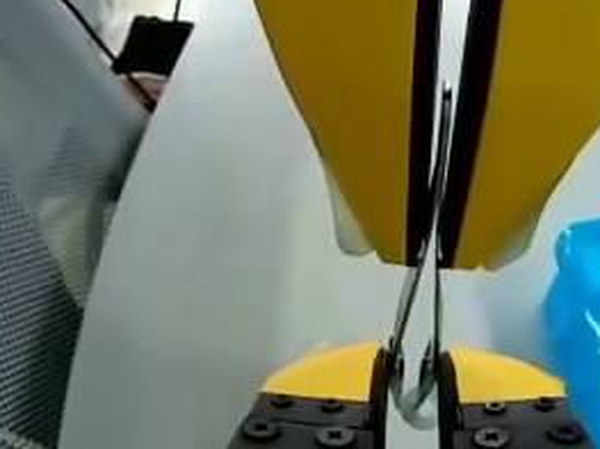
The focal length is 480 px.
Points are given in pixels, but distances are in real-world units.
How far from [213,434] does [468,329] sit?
0.12 metres

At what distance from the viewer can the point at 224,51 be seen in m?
0.37

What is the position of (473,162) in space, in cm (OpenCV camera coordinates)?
(2.2, -0.8, 5.9)

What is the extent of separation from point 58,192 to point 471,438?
272 millimetres

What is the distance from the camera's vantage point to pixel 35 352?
23.6 cm

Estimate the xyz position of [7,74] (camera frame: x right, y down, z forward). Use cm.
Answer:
(-17.9, -7.5, 24.0)

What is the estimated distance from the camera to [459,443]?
7.3 centimetres

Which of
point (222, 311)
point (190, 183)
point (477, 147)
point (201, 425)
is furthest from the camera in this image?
point (190, 183)

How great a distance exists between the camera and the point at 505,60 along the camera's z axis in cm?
5.0

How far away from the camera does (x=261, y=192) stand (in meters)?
0.27

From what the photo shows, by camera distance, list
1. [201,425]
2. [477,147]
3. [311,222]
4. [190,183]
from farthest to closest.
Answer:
[190,183], [311,222], [201,425], [477,147]

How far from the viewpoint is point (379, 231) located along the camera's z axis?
69 millimetres

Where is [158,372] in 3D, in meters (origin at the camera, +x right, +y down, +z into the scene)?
(-0.069, 0.071, 0.216)

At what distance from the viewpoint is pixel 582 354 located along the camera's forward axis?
15.5cm

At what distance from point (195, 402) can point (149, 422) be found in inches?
0.98

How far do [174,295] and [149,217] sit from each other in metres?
0.06

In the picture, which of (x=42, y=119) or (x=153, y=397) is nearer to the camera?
(x=153, y=397)

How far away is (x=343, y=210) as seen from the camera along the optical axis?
0.07 m

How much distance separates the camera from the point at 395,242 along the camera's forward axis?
0.07 m

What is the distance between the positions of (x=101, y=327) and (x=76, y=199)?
3.60 inches

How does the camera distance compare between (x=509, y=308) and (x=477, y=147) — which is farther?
(x=509, y=308)

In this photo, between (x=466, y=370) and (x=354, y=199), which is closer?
(x=354, y=199)

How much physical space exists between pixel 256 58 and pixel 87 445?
0.29 m
